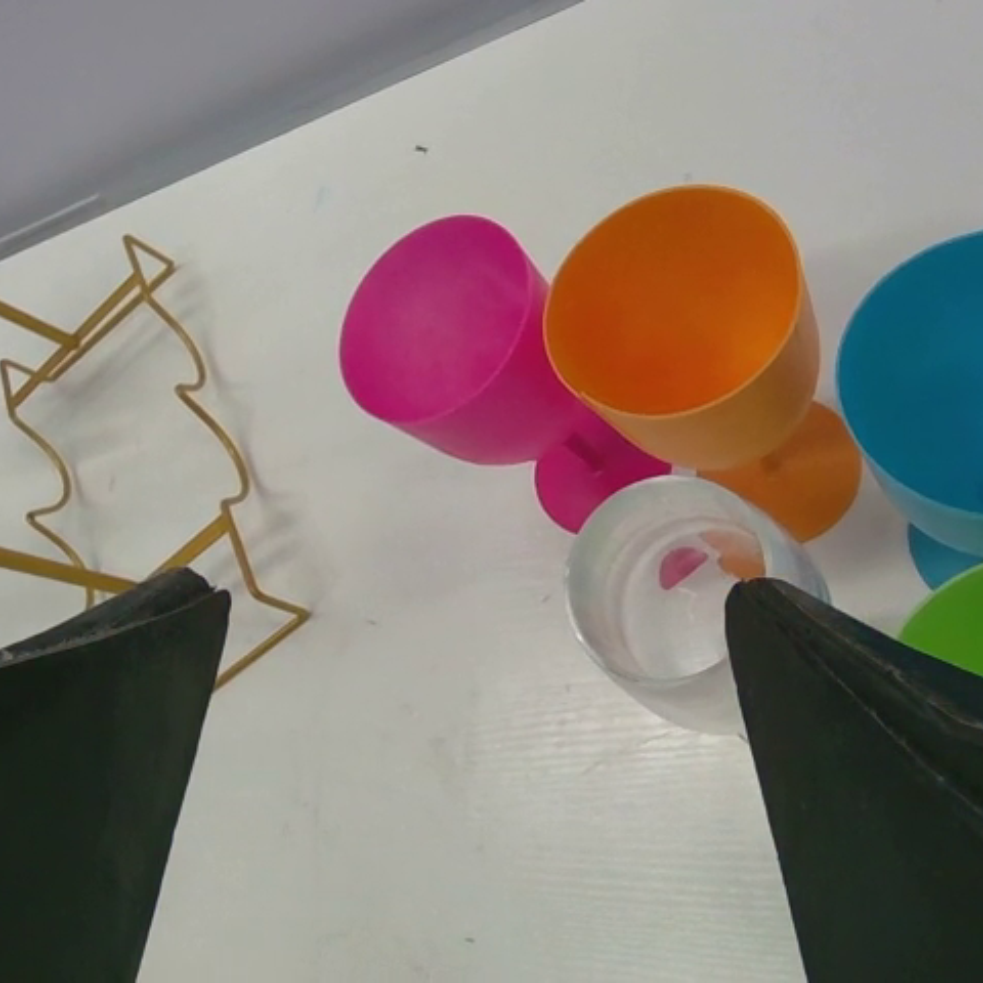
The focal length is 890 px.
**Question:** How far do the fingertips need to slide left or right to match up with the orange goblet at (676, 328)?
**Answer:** right: 74 mm

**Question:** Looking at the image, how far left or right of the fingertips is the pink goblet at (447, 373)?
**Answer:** left: 15 mm

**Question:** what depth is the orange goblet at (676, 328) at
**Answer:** 337 mm

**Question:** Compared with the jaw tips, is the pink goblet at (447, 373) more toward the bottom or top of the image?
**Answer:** top

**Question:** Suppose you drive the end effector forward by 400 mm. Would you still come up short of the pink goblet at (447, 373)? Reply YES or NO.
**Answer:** NO

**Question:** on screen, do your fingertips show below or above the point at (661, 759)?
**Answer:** above

